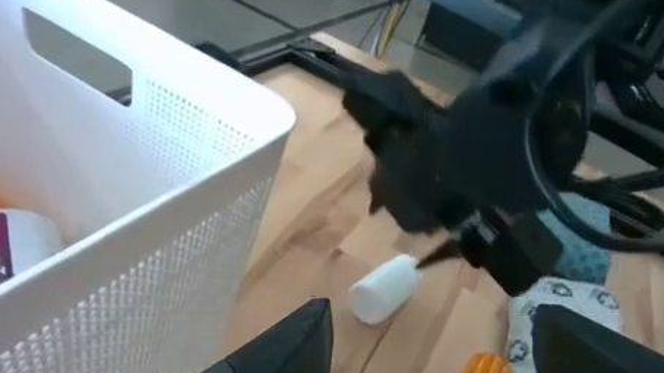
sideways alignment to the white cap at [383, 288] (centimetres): left 1.7
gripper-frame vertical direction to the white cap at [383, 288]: down
